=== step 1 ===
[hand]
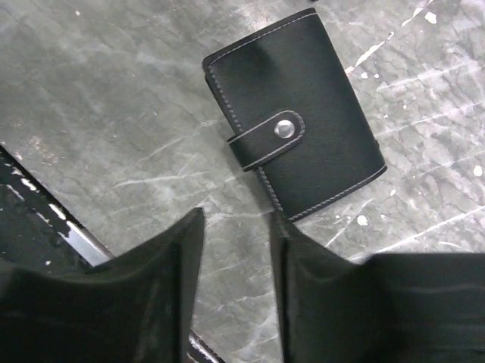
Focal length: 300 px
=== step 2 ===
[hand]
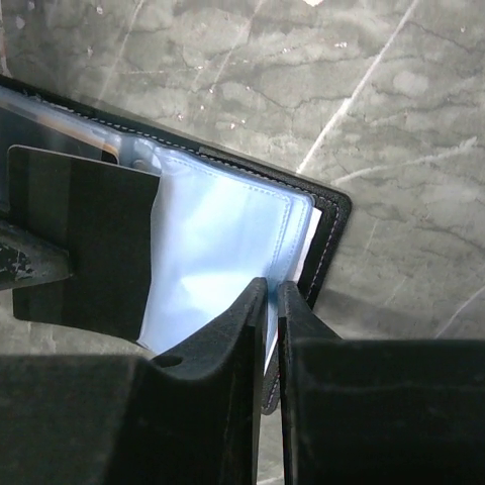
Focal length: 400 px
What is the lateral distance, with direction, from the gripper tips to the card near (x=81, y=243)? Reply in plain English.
The arm's lateral step to align the jaws with the card near (x=81, y=243) is 3.2 in left.
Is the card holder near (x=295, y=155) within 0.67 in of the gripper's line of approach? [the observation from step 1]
No.
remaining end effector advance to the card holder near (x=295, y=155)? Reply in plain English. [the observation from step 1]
Along the gripper's pointing direction, the card holder near (x=295, y=155) lies ahead of the fingertips by 1.4 in.
